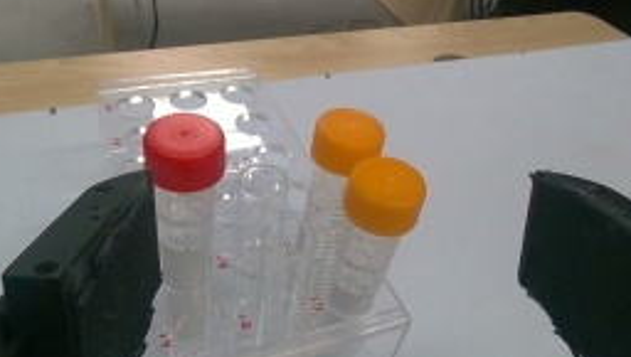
From the camera, how far is the red-capped tube at pixel (183, 217)? Answer in centimetres. Answer: approx. 14.4 cm
I need the depth offset of the spot at (444, 57) relative to the spot at (65, 203), please. Answer in centimetres. Answer: approx. 23.7 cm
Tell me if the spot at (351, 13) is nearer to the camera than 90 cm. Answer: no
Tell me how far into the scene the spot at (439, 89) sits, measured from the camera. Answer in centimetres. Answer: approx. 42.9 cm
